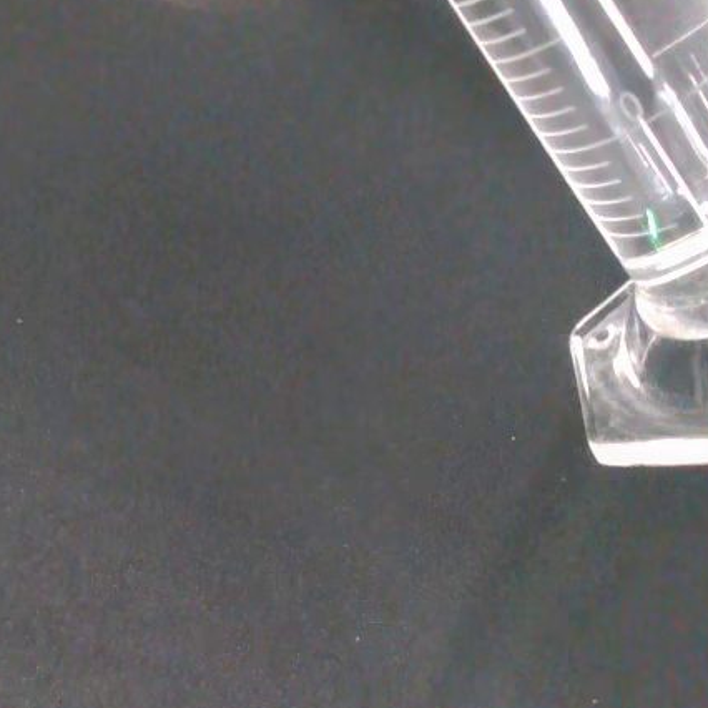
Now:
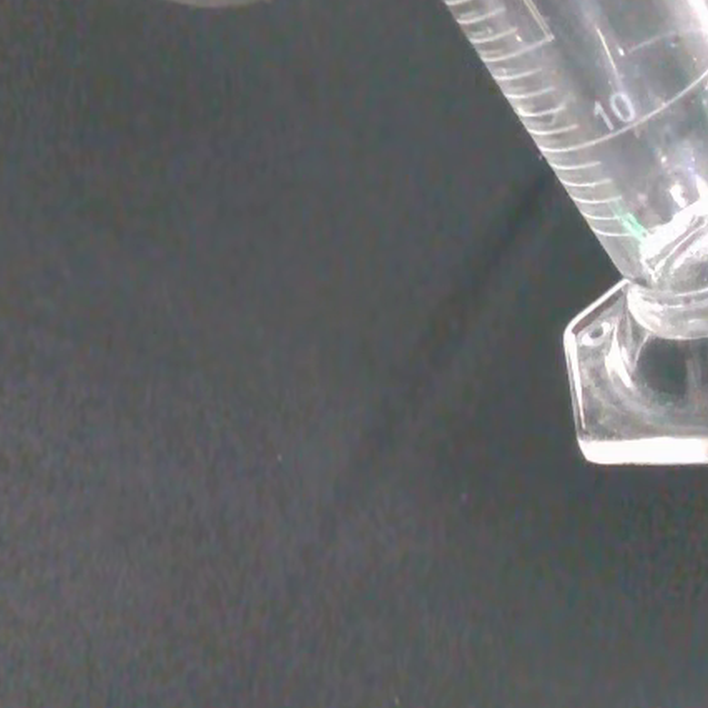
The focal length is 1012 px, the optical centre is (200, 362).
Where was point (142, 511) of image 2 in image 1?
[194, 700]
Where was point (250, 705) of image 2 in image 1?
out of view
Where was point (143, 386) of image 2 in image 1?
[193, 545]
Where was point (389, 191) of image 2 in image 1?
[471, 327]
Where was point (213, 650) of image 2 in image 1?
out of view
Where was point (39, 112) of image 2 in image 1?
[77, 242]
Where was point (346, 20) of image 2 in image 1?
[408, 147]
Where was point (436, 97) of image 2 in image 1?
[516, 224]
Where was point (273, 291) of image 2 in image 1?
[342, 437]
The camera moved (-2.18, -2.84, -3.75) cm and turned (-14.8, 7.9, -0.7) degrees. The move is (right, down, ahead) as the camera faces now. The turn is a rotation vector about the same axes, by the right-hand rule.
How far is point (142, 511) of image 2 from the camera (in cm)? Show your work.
In image 1: (194, 700)
Lens distortion: small
Corrected for the turn = (194, 700) rotated by (14.8, -7.9, 0.7) degrees = (54, 428)
Shift in x = 54 − 142 = -88 px
Pixels from centre = 54 − 200 = -146 px
Depth = (focal length × move right − pixels from centre × move ahead) ÷ shift = (1012 × (-2.18) − (-146) × (-3.75)) ÷ (-88) = (-2206.16 − 547.5) ÷ (-88) = -2753.66 ÷ (-88) = 31.3 cm
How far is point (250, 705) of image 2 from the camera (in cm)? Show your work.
In image 1: out of view, so can't triangulate
Depth by eye ≈ 34.0 cm
